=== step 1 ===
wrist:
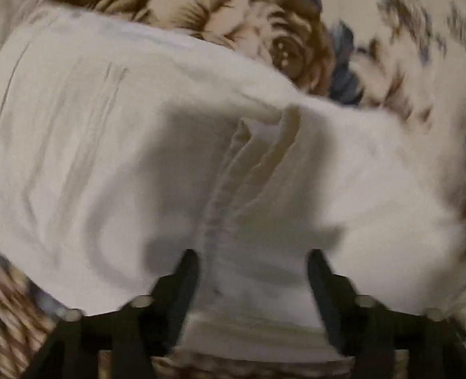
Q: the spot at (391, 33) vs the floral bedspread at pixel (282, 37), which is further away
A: The spot at (391, 33)
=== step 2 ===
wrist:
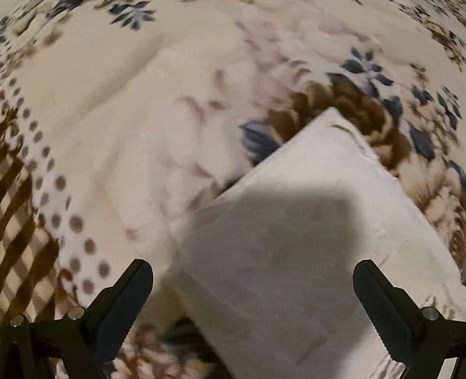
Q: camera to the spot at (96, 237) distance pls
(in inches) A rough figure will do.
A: 6 inches
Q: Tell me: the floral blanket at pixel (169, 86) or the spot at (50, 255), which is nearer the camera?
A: The spot at (50, 255)
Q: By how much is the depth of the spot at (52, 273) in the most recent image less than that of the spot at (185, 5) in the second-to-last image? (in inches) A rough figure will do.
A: 1 inch
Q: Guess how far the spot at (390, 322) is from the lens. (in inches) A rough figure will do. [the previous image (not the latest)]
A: 2 inches
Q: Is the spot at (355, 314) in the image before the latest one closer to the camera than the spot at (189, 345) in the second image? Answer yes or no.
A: Yes
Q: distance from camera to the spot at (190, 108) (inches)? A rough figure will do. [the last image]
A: 7 inches
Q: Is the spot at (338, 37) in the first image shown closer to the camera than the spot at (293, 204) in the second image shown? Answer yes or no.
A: No
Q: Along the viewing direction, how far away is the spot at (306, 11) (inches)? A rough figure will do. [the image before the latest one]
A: 7 inches
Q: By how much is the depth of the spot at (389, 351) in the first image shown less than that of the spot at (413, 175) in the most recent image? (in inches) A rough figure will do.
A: 6 inches
